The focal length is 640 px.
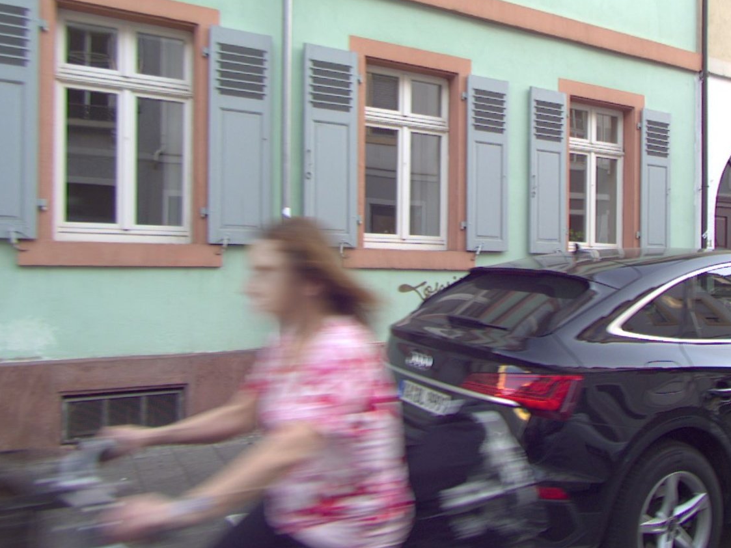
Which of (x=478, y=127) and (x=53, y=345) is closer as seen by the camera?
(x=53, y=345)

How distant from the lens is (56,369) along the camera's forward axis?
511 centimetres

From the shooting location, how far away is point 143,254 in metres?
5.37

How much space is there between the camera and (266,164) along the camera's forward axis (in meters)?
5.78

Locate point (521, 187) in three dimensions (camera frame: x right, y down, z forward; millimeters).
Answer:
(1727, -920, 6920)

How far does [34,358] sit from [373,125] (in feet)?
11.4

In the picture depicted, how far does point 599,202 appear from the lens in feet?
26.5

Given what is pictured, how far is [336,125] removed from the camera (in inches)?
235

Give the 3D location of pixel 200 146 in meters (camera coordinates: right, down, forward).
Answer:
(-1.35, -1.02, 5.54)

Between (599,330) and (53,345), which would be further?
(53,345)

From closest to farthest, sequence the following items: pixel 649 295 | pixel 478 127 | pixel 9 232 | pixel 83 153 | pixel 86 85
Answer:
pixel 649 295 < pixel 9 232 < pixel 86 85 < pixel 478 127 < pixel 83 153

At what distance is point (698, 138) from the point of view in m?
7.98

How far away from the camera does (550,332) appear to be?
276cm

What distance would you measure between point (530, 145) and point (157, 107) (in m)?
3.77

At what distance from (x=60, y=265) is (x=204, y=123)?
1559mm

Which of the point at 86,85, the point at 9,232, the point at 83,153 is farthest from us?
the point at 83,153

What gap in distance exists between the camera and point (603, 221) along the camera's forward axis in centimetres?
800

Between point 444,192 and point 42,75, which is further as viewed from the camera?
point 444,192

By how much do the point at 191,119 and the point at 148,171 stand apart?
589 cm

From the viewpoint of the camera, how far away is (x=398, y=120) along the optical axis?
21.1 ft

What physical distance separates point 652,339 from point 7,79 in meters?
4.71

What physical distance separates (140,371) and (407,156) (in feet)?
11.5

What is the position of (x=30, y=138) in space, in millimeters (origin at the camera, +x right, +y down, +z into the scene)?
(-2445, -966, 5031)
